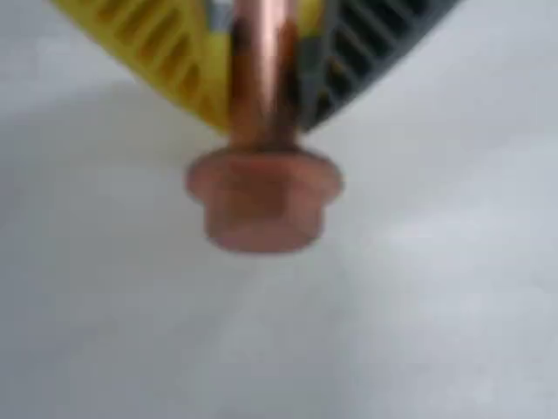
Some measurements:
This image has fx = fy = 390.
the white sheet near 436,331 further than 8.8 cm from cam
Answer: yes
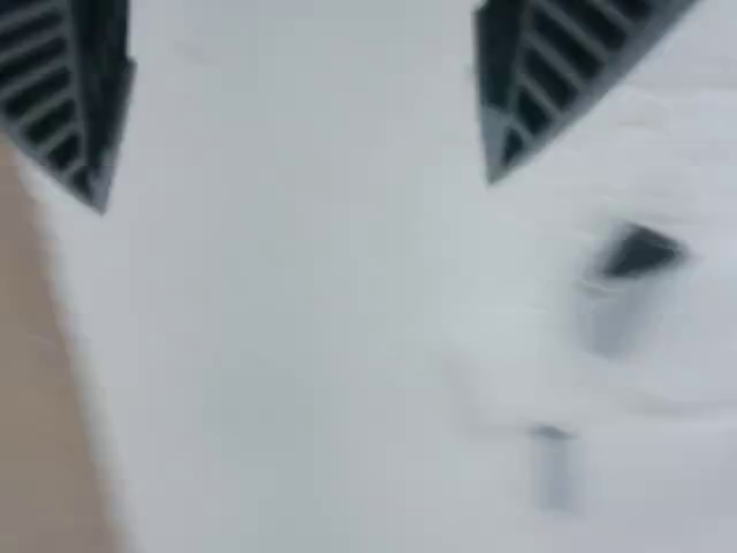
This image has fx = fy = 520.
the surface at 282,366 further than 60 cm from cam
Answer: no
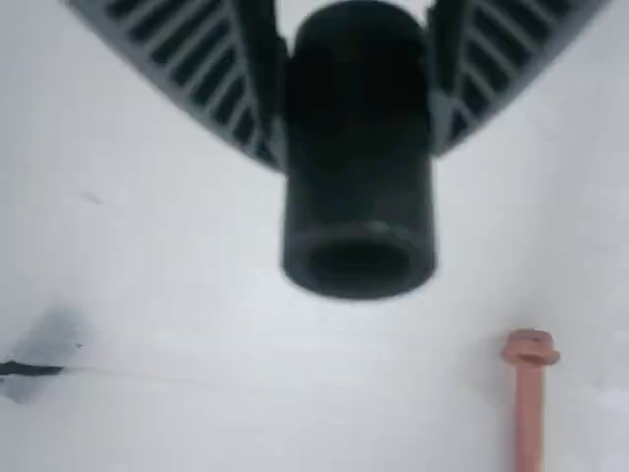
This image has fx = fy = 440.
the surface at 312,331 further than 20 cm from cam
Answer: yes
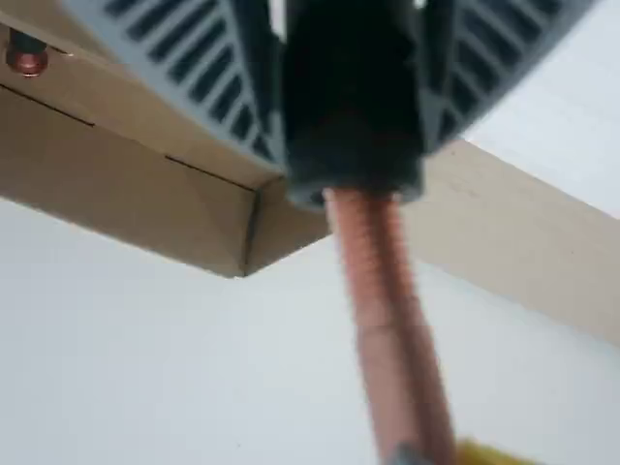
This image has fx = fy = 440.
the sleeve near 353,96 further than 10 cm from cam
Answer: no
